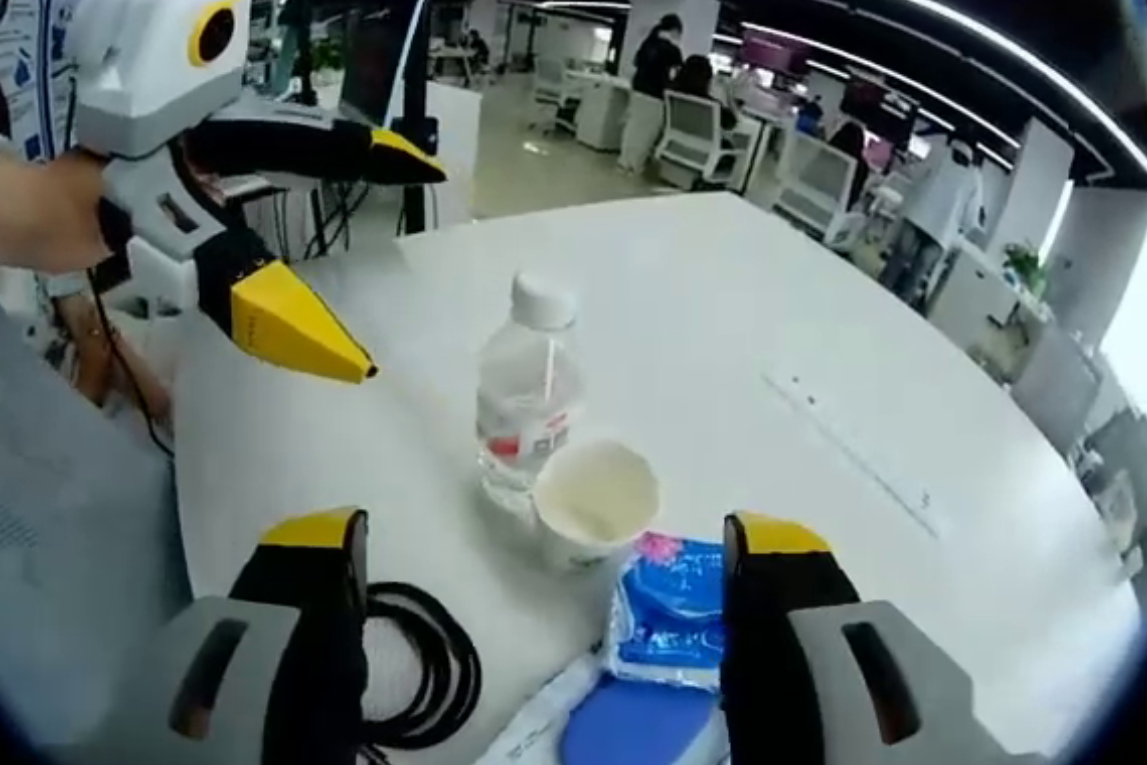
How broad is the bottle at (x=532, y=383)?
2.3 inches
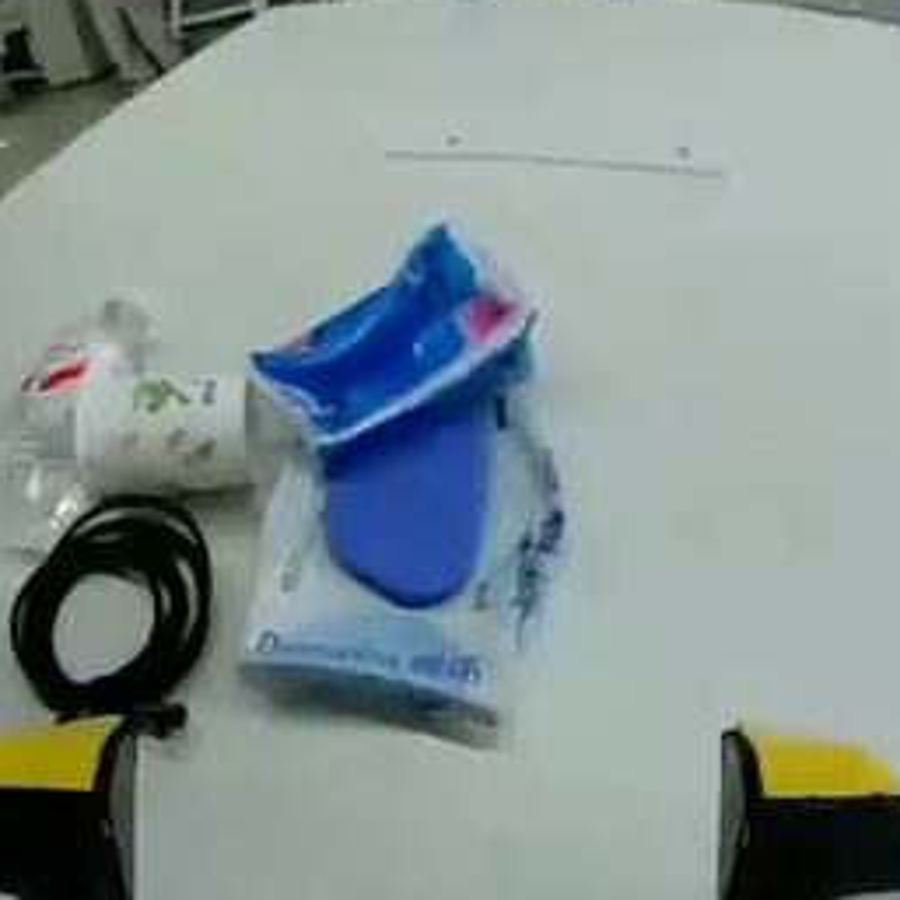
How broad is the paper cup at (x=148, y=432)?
2.1 inches
